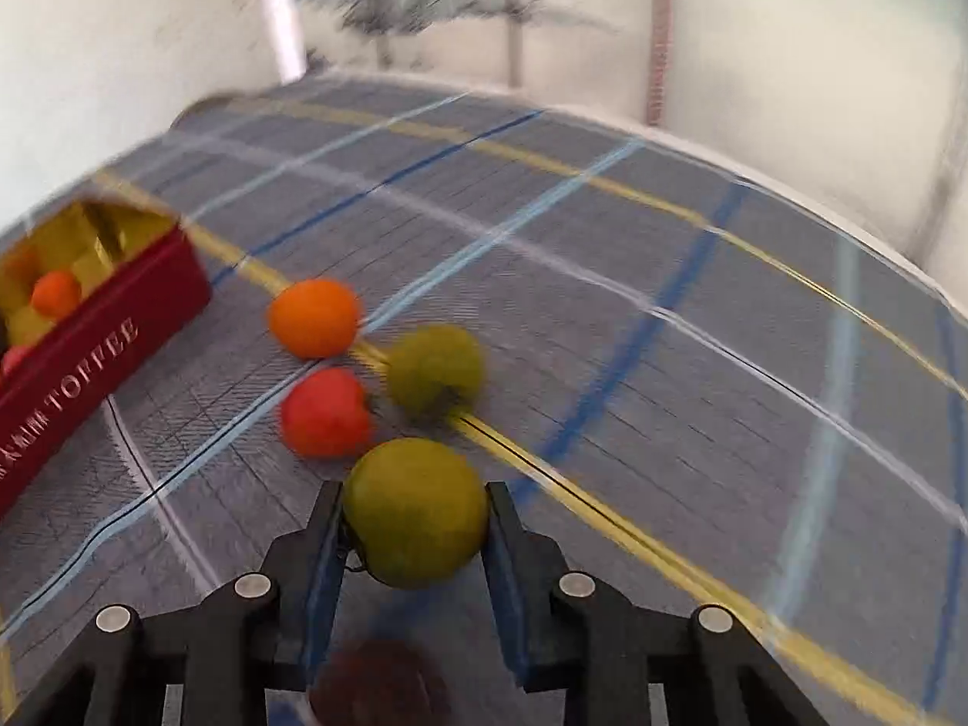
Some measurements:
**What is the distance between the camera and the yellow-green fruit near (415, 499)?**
Approx. 4.0 inches

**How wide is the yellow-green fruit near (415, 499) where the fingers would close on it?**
Approx. 1.3 inches

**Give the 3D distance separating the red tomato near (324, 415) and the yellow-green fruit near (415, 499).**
Approx. 2.6 inches

